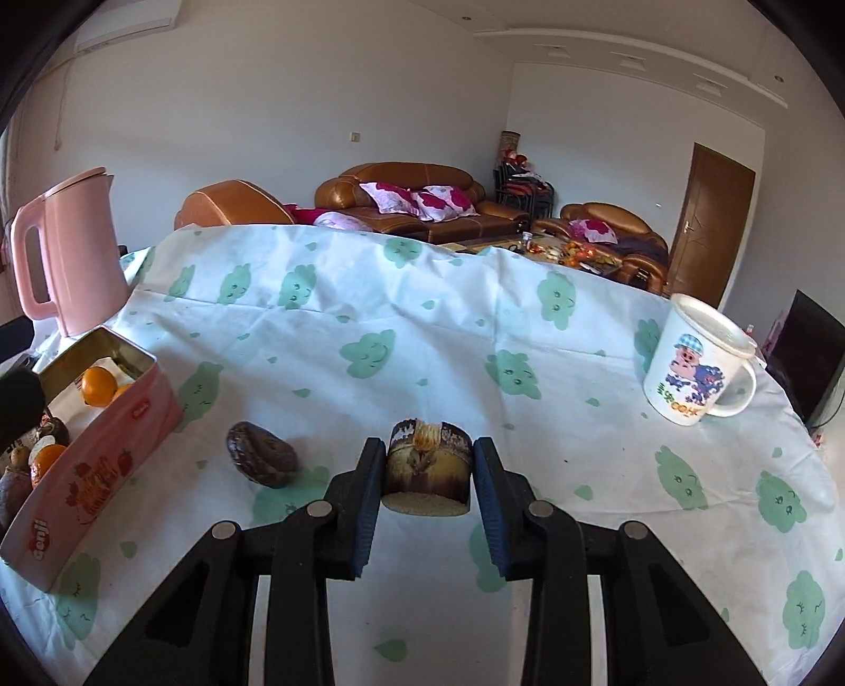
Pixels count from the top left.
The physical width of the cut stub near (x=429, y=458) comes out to 2.9 cm.
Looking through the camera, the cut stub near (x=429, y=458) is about 10.6 cm away.
